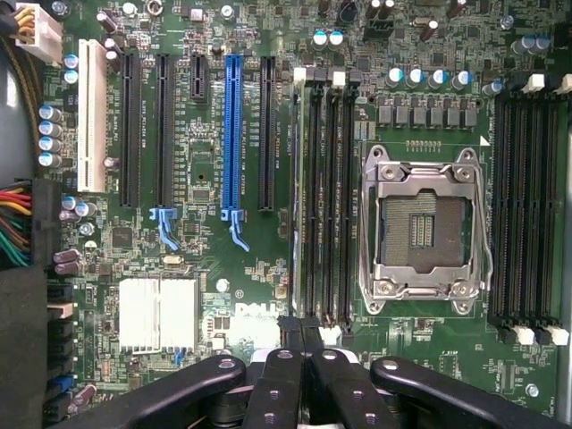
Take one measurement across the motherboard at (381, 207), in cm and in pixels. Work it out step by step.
Actual span ≈ 30.8 cm
Edges: (61, 206), (563, 208)
Span in the image = √((563 - 61)² + (208 - 206)²) = 502 px
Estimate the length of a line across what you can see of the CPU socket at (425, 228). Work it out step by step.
Actual span ≈ 8.4 cm
Edges: (425, 299), (426, 162)
Span in the image = √((426 - 425)² + (299 - 162)²) = 137 px
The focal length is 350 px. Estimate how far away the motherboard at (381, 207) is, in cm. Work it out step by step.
Distance from the camera = focal length × actual span / span in the image = 350 × 30.8 / 502 = 21.5 cm
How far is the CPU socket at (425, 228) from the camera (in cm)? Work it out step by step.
Distance from the camera = focal length × actual span / span in the image = 350 × 8.4 / 137 = 21.5 cm
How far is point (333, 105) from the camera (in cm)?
21.3
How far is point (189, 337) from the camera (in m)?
0.209
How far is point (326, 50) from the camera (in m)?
0.215
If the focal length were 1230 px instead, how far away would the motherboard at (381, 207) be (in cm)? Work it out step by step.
Distance from the camera = focal length × actual span / span in the image = 1230 × 30.8 / 502 = 75.5 cm
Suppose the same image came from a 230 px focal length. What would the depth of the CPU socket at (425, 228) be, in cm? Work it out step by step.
Distance from the camera = focal length × actual span / span in the image = 230 × 8.4 / 137 = 14.1 cm
